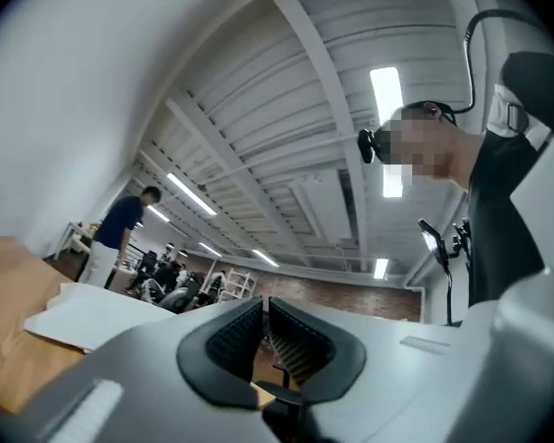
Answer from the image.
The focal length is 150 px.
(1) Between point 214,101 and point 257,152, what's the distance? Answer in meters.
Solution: 0.95 metres.
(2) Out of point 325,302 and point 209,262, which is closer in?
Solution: Point 325,302.
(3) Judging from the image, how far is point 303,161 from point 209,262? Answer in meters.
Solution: 5.67 metres.
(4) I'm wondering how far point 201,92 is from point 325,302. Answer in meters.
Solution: 5.63 metres.
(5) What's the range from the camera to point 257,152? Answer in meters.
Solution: 2.18 metres.
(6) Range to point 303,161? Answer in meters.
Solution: 2.09 metres.
